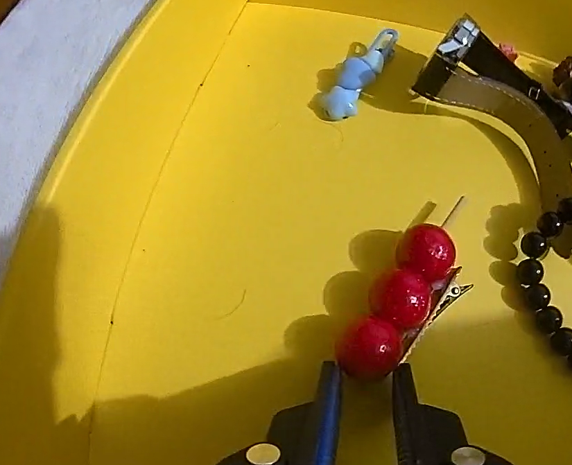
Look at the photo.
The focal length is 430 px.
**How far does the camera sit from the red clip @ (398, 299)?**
12.0 centimeters

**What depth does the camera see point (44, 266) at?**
10.0 centimeters

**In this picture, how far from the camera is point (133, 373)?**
13.1 centimeters

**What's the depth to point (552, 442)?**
11.0 centimeters

